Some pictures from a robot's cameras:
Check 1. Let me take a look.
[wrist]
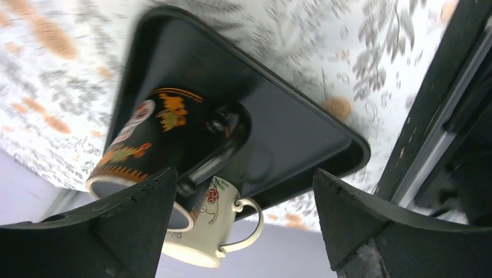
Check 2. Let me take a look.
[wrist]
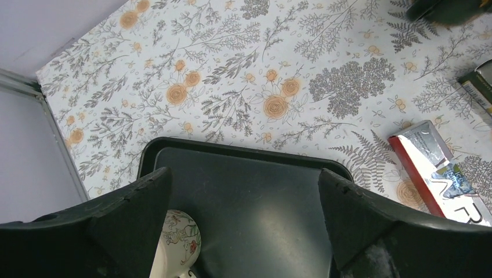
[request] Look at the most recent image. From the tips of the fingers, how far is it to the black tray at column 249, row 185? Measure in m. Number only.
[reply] 0.259
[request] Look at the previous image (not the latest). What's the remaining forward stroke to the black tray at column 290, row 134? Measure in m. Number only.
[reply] 0.098
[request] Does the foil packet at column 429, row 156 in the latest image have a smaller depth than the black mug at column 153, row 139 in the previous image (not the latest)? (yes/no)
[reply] No.
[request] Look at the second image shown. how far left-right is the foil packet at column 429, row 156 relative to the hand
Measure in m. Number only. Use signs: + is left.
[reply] -0.238
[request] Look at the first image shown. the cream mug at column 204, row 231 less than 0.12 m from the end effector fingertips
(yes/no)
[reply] No.
